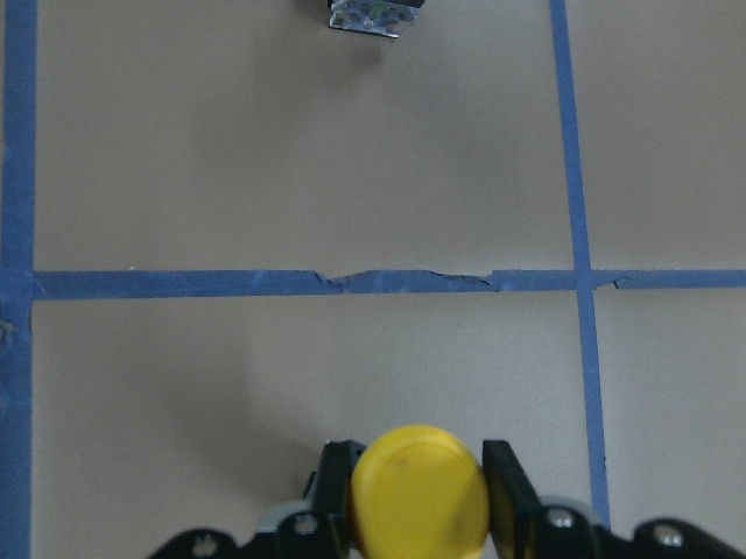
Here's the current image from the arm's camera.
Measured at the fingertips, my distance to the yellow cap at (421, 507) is 27 millimetres.
